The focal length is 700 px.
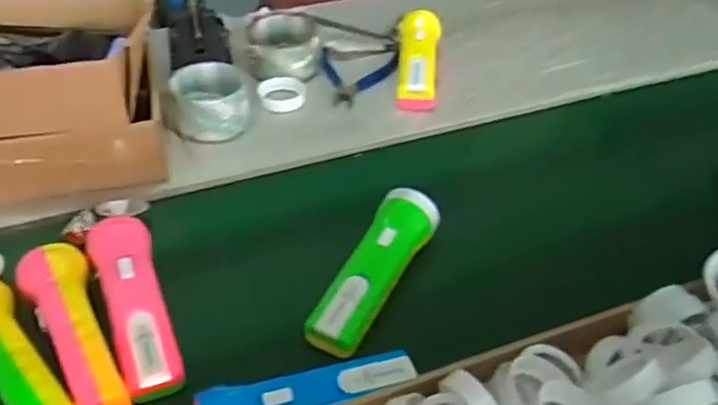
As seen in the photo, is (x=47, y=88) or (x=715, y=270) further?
(x=47, y=88)

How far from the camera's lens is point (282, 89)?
81.4 cm

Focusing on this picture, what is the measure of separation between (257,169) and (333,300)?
22.9 centimetres

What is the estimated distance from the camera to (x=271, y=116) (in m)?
0.77

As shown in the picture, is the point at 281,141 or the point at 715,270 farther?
the point at 281,141

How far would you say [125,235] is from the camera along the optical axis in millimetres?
583

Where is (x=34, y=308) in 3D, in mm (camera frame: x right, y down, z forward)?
(-249, 81, 539)

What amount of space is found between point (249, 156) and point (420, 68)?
22.4cm

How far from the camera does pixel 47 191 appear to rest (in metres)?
0.68

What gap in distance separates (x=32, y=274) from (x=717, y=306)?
528mm

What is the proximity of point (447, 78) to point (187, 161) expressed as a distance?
335mm

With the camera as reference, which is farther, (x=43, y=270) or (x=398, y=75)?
(x=398, y=75)

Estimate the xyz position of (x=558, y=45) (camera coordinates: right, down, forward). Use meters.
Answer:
(0.261, -0.206, 0.918)

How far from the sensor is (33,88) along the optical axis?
0.63 meters

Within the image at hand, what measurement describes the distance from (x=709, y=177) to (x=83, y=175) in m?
0.67

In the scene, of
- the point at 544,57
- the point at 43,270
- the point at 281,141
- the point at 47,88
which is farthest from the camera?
the point at 544,57

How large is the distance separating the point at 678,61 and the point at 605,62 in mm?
82

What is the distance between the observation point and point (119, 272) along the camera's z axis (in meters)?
0.56

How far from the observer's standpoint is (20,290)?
551 millimetres

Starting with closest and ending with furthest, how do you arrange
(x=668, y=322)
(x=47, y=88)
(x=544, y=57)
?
(x=668, y=322) < (x=47, y=88) < (x=544, y=57)

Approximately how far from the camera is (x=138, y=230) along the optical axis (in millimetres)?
594

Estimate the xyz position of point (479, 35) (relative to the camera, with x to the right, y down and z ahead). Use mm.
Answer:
(162, -224, 942)

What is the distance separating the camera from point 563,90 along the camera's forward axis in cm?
84.0
